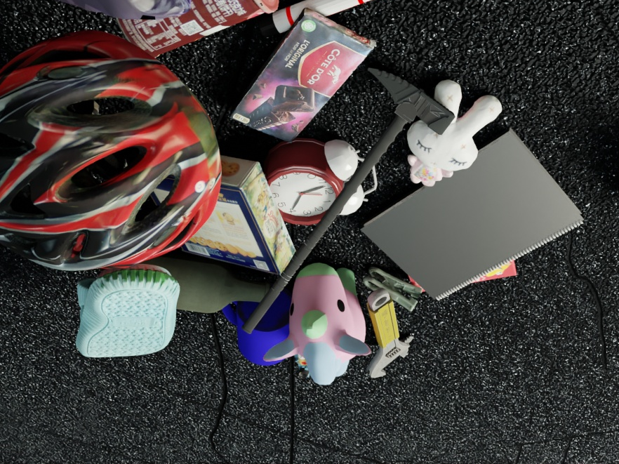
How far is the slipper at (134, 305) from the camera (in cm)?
74.6
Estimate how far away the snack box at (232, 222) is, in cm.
71.1
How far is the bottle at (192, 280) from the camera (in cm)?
82.6
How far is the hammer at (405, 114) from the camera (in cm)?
66.8
